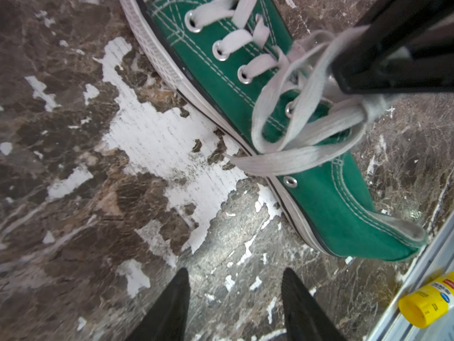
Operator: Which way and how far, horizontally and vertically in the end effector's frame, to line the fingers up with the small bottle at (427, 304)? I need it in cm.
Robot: 20 cm right, 12 cm down.
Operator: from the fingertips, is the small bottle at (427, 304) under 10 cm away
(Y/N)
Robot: N.
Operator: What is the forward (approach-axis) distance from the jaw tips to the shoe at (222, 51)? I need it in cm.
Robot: About 6 cm.
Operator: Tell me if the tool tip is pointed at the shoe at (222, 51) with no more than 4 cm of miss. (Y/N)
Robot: N.
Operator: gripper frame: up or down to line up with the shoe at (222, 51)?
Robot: Up.
